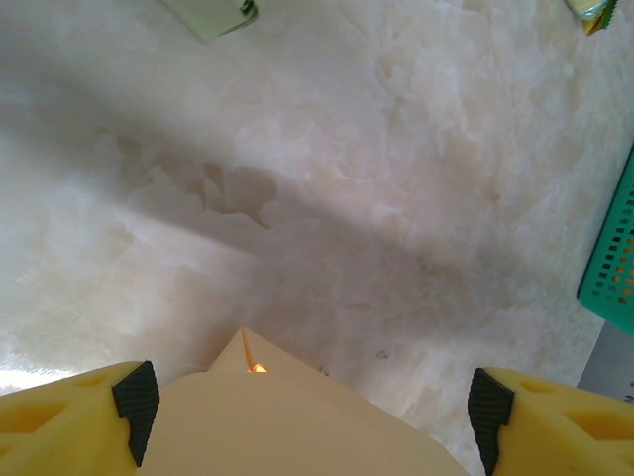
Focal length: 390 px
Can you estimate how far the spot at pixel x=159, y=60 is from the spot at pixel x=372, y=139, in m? 0.120
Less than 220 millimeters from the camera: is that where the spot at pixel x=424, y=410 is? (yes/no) no
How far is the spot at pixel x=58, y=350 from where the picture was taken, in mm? 159
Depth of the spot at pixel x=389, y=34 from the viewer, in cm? 21.3
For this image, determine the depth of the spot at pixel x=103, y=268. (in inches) 6.3
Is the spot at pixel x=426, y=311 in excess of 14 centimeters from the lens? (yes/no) yes
